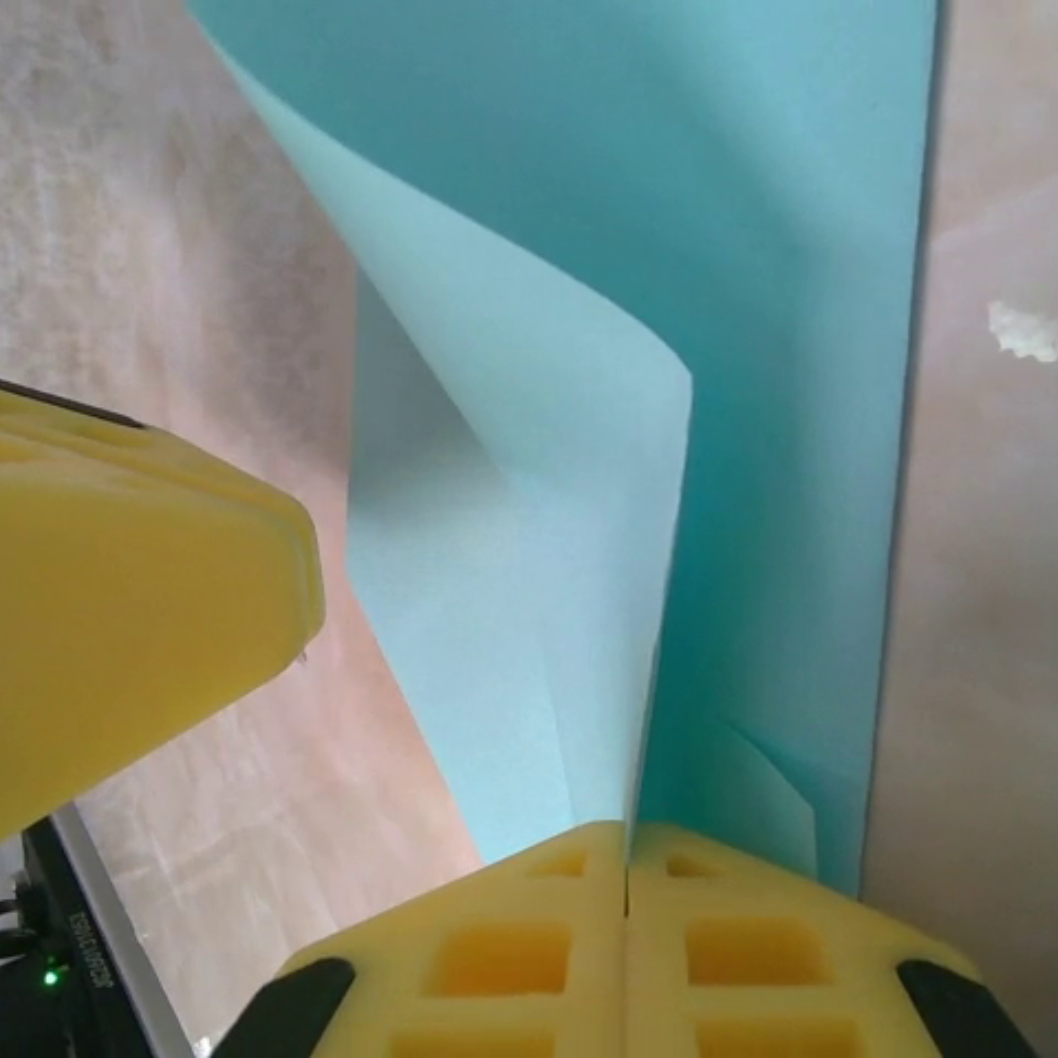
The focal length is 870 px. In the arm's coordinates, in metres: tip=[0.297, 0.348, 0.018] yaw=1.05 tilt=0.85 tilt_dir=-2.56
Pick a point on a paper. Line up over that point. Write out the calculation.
Paper: pixel (629, 219)
Going straight down, the gripper lands at: (684, 841)
Error right in the image ~ -0.005 m
Error up in the image ~ 0.069 m
Image right, in the arm's axes = (cos(yaw), sin(yaw)) = (cos(1.05), sin(1.05)) = (0.498, 0.867)
Image up, in the arm's axes = (-sin(yaw), cos(yaw)) = (-0.867, 0.498)
Move = error right * image right + error up * image up = -0.005 * (0.498, 0.867) + 0.069 * (-0.867, 0.498) = (-0.062, 0.030) m
Goal = tip + move = (0.297, 0.348) + (-0.062, 0.030) = (0.235, 0.378) m
Length of the move = sqrt((-0.062)**2 + 0.030**2) = 0.069 m
Lined up before moving (within 0.02 m)? 0.069 >= 0.02, so no
